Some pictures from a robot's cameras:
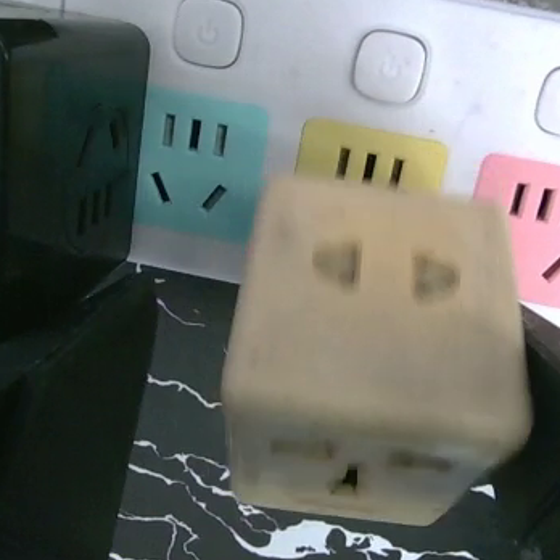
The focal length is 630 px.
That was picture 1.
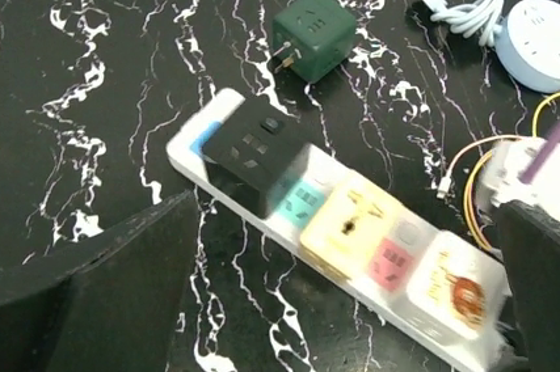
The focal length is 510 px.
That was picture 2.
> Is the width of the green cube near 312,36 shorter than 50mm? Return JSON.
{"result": false}
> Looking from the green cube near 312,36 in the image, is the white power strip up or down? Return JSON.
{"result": "down"}
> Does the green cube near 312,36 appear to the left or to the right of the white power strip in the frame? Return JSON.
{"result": "left"}
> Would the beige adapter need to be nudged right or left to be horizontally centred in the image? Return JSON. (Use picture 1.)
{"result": "left"}
